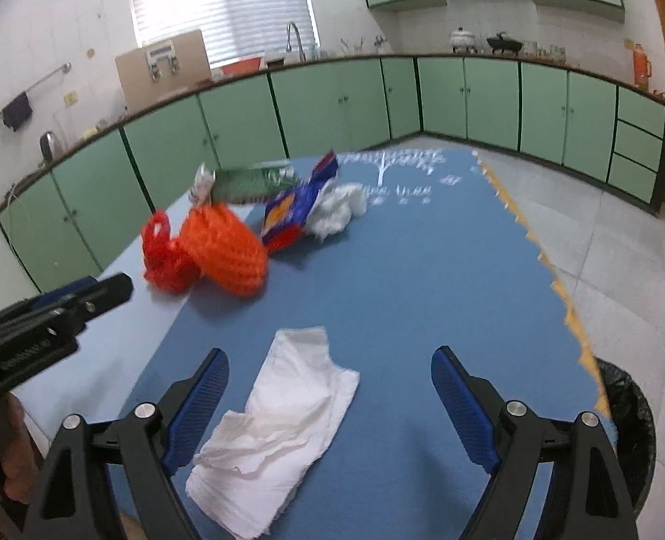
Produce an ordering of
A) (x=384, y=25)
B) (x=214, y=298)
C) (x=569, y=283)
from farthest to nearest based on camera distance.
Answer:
(x=384, y=25) > (x=569, y=283) > (x=214, y=298)

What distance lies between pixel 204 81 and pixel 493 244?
1.613 metres

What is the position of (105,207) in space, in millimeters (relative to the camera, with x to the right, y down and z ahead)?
(-1185, -331, 1149)

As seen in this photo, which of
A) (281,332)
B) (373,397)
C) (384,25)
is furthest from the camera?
(384,25)

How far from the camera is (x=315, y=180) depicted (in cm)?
29.0

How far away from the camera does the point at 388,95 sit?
6.388 feet

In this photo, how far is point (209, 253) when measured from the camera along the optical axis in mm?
200

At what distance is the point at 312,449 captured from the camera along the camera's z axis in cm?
12.5

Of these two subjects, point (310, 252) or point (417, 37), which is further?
point (417, 37)

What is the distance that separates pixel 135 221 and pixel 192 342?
1488 millimetres

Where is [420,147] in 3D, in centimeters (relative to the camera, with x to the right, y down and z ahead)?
(69.8, -96.3, 206.9)

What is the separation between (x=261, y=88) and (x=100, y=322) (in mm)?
1600

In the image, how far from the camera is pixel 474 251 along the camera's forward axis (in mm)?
237

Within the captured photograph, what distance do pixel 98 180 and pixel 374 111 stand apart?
1.889 meters

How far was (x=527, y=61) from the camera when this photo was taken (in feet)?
4.023

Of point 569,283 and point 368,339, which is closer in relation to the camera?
point 368,339

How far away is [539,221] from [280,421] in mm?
1420

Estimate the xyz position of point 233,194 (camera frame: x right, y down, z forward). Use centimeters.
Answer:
(-10.3, -7.9, 28.4)

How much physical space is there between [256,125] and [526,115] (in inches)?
71.90

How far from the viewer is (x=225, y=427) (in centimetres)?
12.1

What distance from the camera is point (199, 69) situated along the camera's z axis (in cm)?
128.7

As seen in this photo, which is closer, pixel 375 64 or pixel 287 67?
pixel 287 67

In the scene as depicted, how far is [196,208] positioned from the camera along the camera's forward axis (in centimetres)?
25.2
